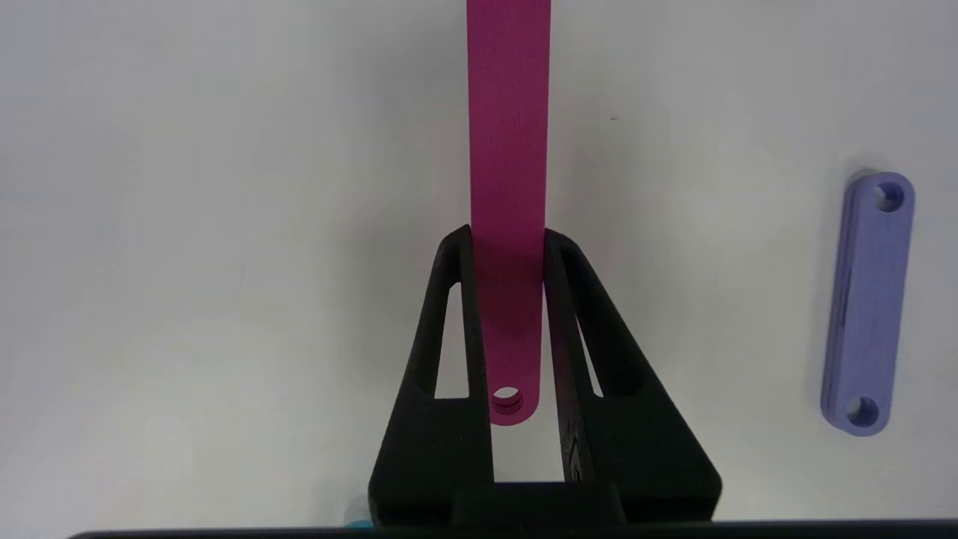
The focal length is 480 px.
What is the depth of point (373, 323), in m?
0.17
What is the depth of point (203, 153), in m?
0.18
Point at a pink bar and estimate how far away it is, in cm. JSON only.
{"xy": [507, 23], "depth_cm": 10.6}
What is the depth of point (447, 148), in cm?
17.6
